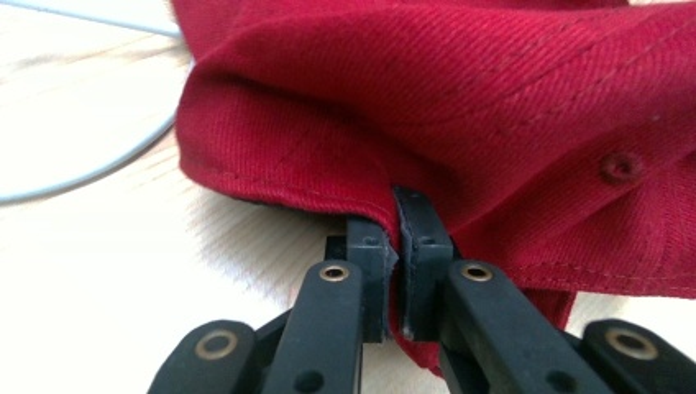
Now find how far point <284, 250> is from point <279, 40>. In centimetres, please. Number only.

7.1

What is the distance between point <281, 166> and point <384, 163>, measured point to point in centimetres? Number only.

2.7

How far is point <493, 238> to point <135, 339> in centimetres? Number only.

10.7

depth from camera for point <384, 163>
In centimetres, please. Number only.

9.3

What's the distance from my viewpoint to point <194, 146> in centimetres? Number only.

8.9

